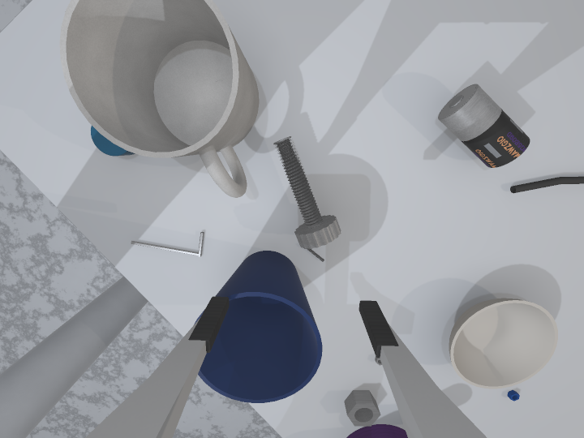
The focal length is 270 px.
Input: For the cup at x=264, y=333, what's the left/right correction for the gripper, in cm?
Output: Left: 2.7 centimeters.
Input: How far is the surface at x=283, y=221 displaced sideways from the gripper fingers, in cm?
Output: Left: 1.1 centimeters.
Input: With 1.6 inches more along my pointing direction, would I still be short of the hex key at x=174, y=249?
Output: Yes.
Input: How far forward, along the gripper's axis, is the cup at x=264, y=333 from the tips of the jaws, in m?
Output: 0.061 meters.
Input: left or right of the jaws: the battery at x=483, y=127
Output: Right.
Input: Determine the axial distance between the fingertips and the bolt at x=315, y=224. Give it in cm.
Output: 7.7 centimeters.
